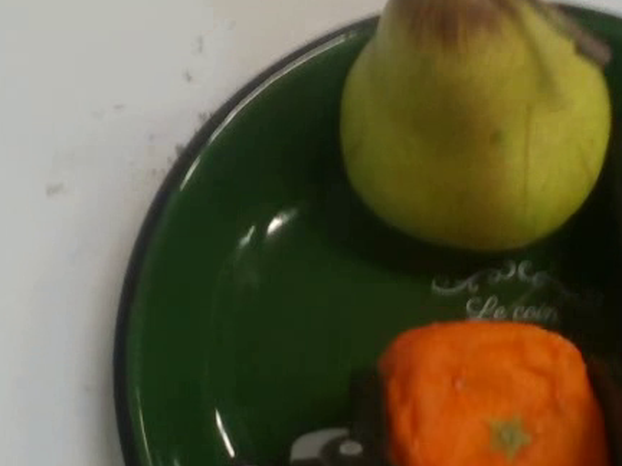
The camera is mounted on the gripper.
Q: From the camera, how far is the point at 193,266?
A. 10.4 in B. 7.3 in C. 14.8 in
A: A
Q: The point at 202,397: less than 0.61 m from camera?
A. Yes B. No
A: A
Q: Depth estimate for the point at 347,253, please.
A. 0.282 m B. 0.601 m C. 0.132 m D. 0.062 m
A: A
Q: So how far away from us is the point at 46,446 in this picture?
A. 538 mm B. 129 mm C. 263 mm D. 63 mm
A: C
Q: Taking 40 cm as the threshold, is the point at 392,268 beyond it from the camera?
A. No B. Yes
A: A
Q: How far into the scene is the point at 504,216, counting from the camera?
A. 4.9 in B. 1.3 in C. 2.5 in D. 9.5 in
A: D
